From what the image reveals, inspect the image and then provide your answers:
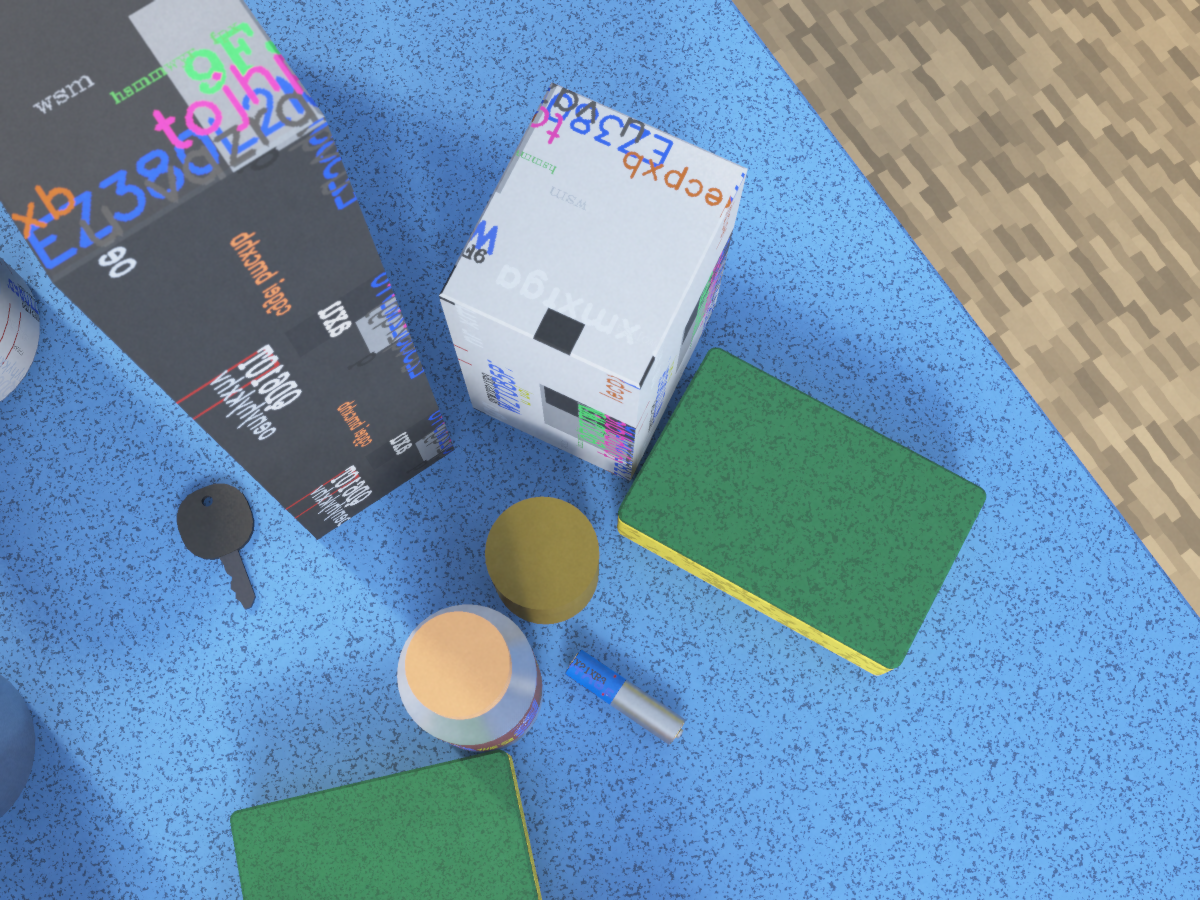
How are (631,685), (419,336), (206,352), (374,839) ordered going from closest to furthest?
1. (206,352)
2. (374,839)
3. (631,685)
4. (419,336)

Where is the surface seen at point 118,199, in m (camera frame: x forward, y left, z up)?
(0.284, 0.090, 0.047)

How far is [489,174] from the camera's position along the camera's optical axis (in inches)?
22.93

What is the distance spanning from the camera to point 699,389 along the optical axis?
0.530 meters

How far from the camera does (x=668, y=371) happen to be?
49.9cm

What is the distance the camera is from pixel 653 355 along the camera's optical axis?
43.3cm

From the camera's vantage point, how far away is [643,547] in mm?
550

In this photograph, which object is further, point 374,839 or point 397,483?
point 397,483

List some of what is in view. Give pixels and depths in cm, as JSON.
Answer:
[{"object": "battery", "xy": [625, 697], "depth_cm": 52.7}]

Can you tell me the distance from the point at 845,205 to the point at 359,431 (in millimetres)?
218

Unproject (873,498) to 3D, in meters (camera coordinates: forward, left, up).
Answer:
(0.521, -0.093, -0.017)

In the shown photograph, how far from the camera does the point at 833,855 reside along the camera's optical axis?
52.5 centimetres

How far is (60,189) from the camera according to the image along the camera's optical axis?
0.934 ft

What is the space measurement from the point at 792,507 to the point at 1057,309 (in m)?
1.013

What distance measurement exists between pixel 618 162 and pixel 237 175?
0.582 feet

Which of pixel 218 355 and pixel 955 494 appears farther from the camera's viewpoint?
pixel 955 494

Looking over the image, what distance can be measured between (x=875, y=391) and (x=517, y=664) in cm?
18.6

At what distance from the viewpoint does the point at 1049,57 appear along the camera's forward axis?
1512 millimetres
